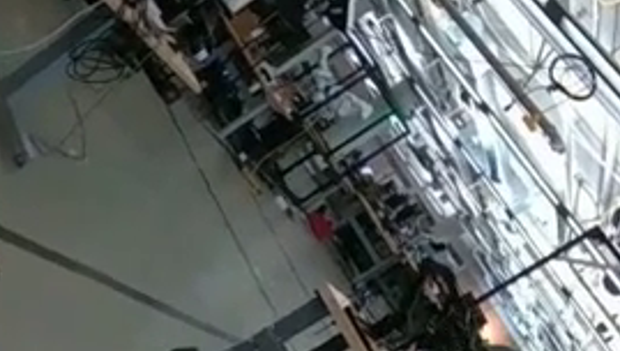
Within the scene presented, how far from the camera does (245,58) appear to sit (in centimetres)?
531.5

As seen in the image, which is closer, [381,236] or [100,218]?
[100,218]

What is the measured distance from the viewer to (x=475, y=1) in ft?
17.79

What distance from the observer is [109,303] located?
117.69 inches

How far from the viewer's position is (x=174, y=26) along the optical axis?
10.426ft

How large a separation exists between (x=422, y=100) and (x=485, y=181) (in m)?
0.71

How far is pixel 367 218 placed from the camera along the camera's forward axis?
5276mm

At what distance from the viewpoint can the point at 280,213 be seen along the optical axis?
553.9 centimetres

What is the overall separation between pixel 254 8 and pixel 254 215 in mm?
1462

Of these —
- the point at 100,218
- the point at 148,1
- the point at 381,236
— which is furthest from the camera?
the point at 381,236

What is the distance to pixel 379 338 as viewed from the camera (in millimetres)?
2983

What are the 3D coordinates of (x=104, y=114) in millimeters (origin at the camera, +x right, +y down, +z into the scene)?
(-1243, -363, 4487)

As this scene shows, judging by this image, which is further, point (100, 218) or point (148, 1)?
point (100, 218)

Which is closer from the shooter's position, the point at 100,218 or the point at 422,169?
the point at 100,218

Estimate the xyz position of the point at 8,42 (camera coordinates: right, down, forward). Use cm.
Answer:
(-150.8, -65.7, 370.0)

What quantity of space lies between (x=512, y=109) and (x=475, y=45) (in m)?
0.52

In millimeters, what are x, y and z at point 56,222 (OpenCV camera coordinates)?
(-1042, 195, 2996)

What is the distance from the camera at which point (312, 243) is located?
5.46 meters

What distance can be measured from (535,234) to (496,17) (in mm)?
1513

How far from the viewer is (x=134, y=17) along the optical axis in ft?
9.25

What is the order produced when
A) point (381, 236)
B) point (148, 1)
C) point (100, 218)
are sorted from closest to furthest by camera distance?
1. point (148, 1)
2. point (100, 218)
3. point (381, 236)

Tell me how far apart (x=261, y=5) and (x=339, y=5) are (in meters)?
0.55

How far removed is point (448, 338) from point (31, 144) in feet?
6.52
